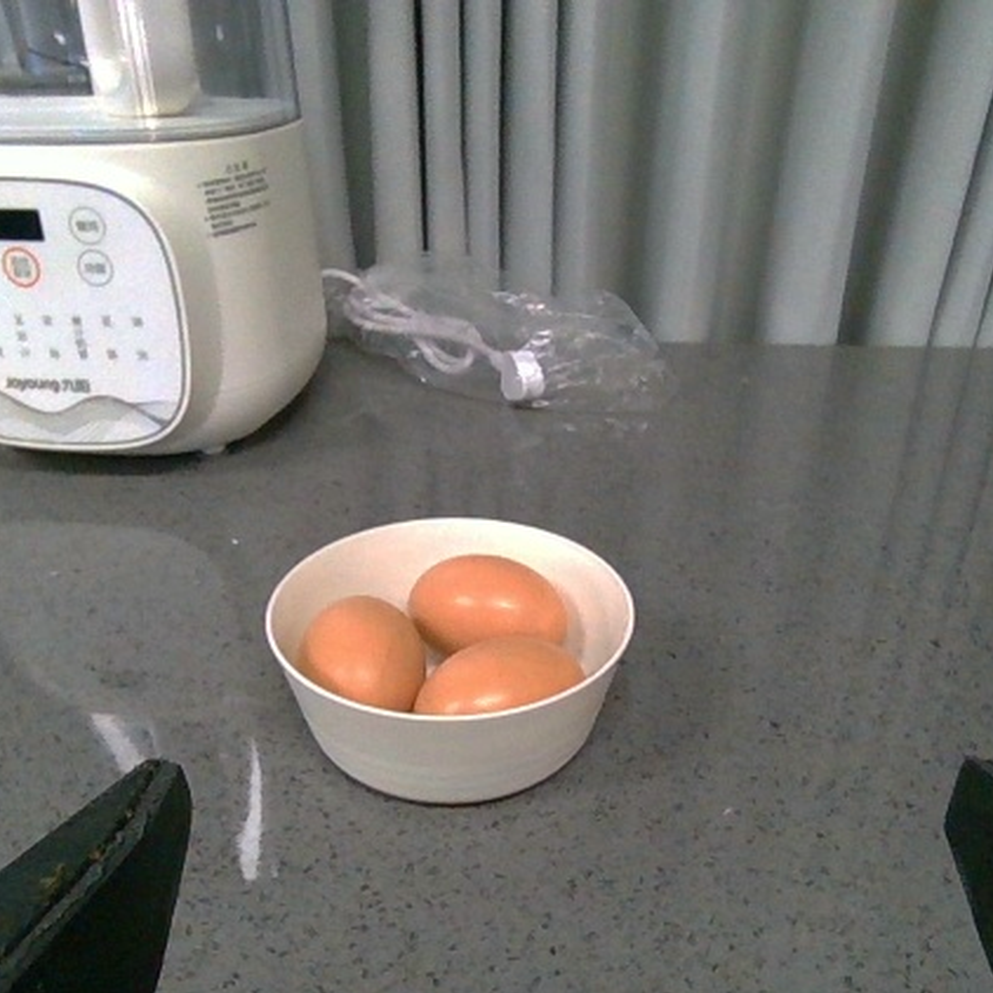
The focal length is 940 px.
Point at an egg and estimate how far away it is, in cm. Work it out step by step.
Location: (361, 652)
Opposite edges: (308, 624), (424, 676)
Size in pixels = sqrt((424 - 308)^2 + (676 - 624)^2) = 127 px
Actual size ≈ 4.3 cm
Depth = focal length * actual size / size in pixels = 940 * 4.3 / 127 = 31.8 cm
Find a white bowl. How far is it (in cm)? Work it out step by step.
Location: (476, 758)
Opposite edges: (278, 661), (617, 661)
Size in pixels = 617 - 278 = 339 px
Actual size ≈ 10.8 cm
Depth = focal length * actual size / size in pixels = 940 * 10.8 / 339 = 29.9 cm
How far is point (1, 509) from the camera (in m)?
0.474
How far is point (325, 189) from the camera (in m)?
0.674
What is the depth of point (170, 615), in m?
0.389
